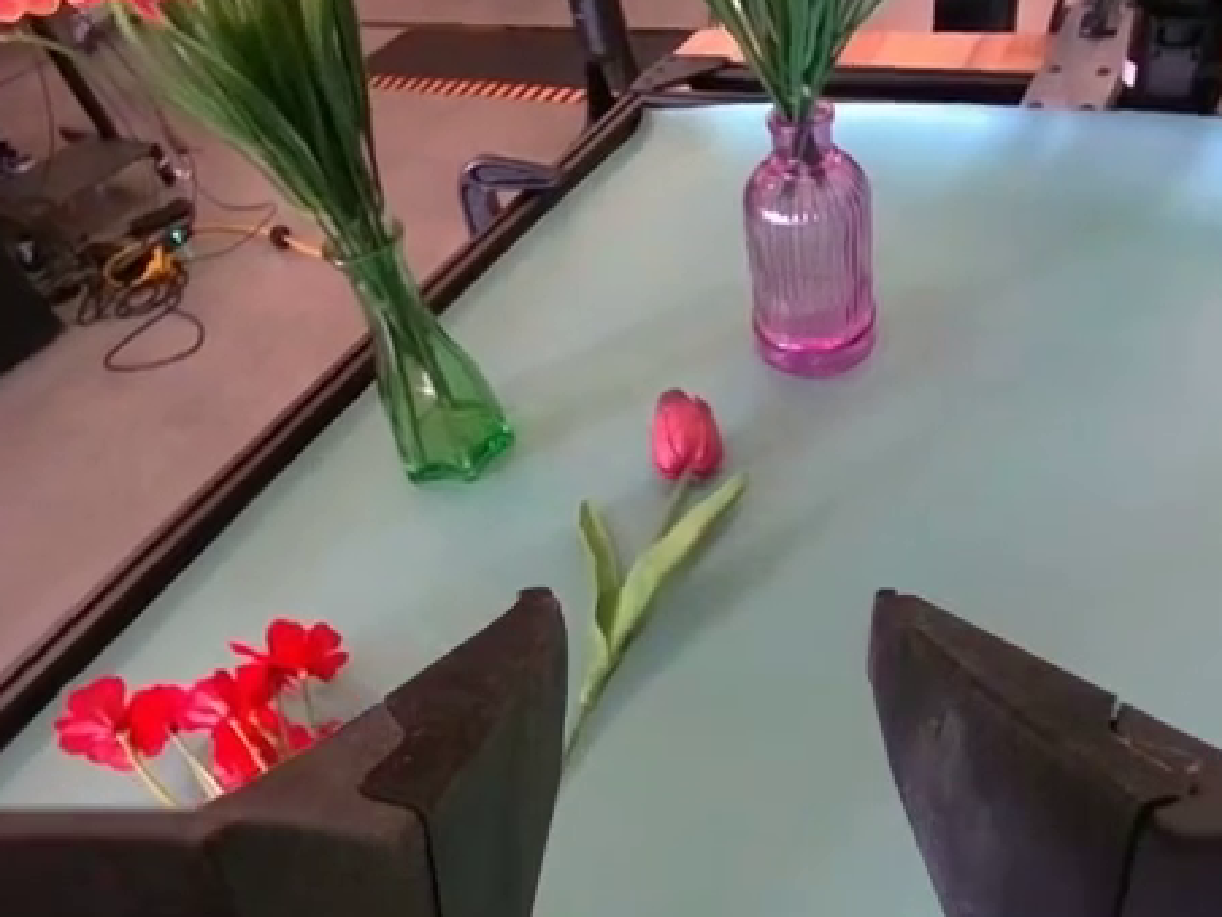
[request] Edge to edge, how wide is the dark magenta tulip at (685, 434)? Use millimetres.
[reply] It measures about 33 millimetres.
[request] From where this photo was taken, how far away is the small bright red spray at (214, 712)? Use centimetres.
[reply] 33.4 centimetres from the camera.
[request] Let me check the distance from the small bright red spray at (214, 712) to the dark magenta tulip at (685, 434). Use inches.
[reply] I'd say 8.9 inches.
